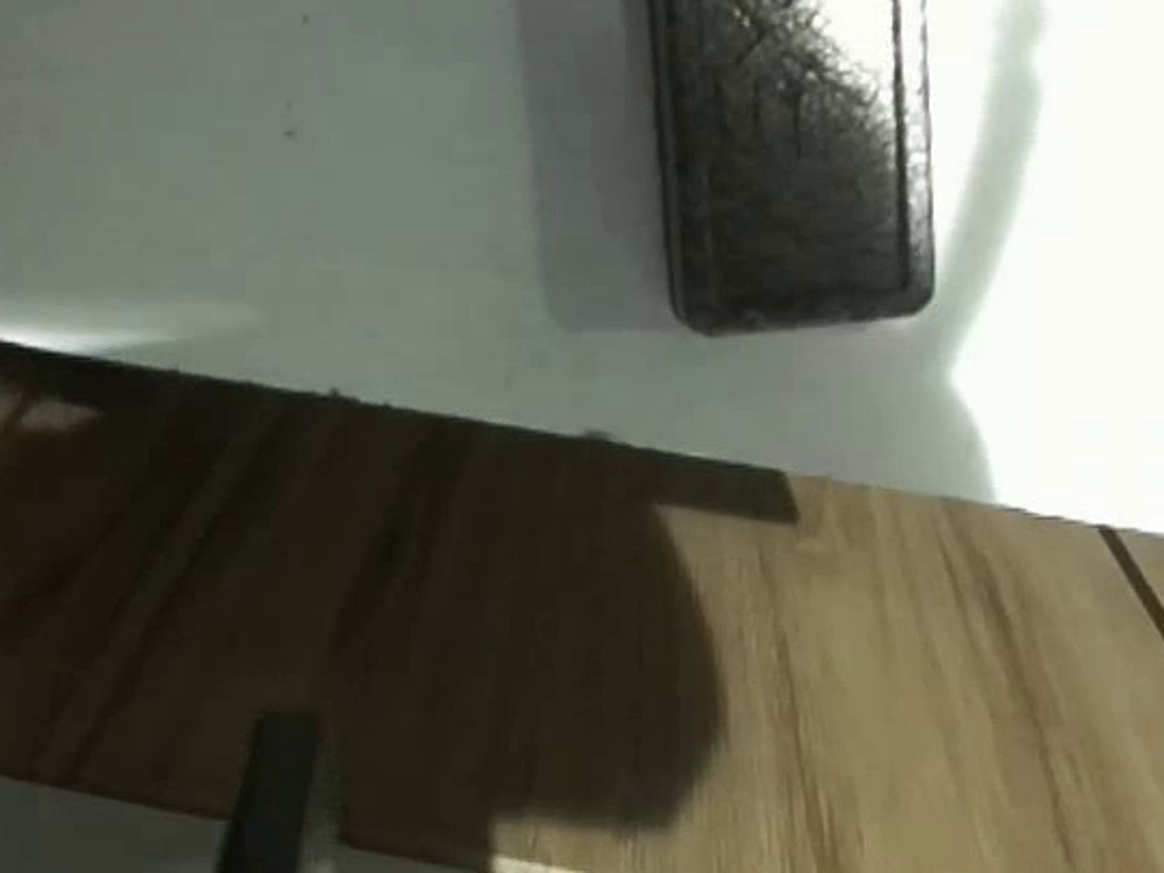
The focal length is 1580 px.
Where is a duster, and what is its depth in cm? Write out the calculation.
Pixel: (792, 123)
Edge pixels: (655, 79), (924, 66)
Size in pixels = sqrt((924 - 655)^2 + (79 - 66)^2) = 269 px
Actual size: about 5.2 cm
Distance from the camera = focal length * actual size / size in pixels = 1580 * 5.2 / 269 = 30.5 cm
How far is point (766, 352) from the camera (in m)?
0.348
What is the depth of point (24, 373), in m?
0.780
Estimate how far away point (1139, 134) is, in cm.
33.1
